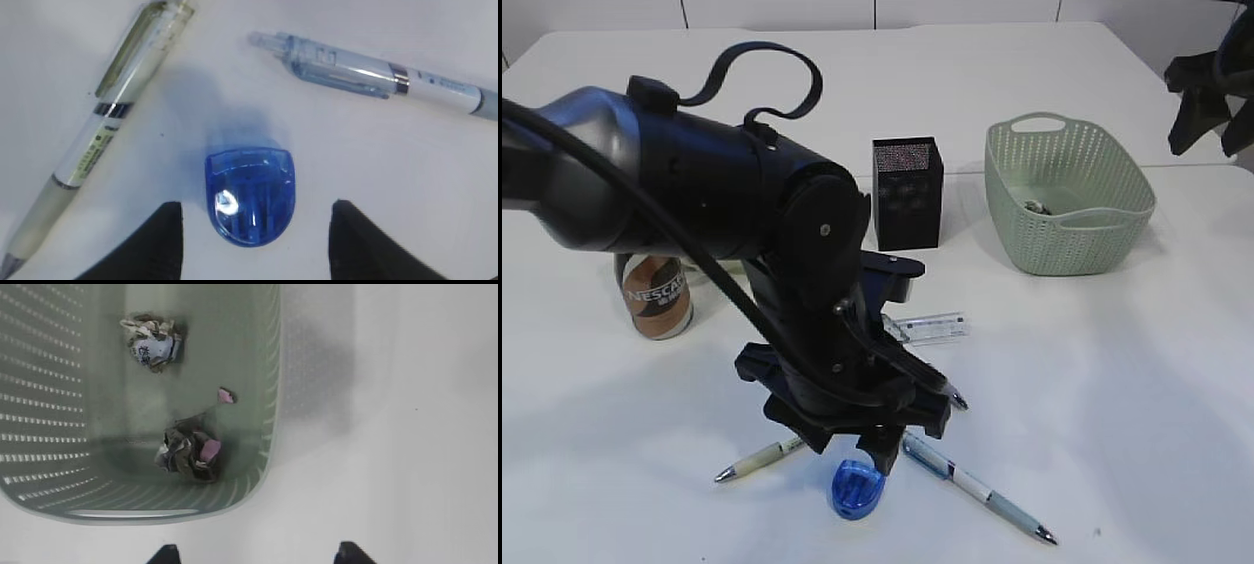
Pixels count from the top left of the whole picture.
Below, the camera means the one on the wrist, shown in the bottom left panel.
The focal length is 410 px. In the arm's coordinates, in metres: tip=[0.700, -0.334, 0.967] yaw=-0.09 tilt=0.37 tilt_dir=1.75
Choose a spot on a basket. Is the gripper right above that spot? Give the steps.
Basket: pixel (269, 383)
Where the gripper would land: (275, 487)
Error right in the image ≈ -0.003 m
Error up in the image ≈ 0.072 m
Image right, in the arm's axes = (cos(yaw), sin(yaw)) = (cos(-0.09), sin(-0.09)) = (0.996, -0.090)
Image up, in the arm's axes = (-sin(yaw), cos(yaw)) = (0.090, 0.996)
Move = error right × image right + error up × image up = -0.003 × (0.996, -0.090) + 0.072 × (0.090, 0.996) = (0.003, 0.072) m
New position = tip + move = (0.700, -0.334) + (0.003, 0.072) = (0.703, -0.262) m
Length of the move = √(0.003² + 0.072²) = 0.072 m
Lined up (within 0.02 m)? 0.072 ≥ 0.02, so no
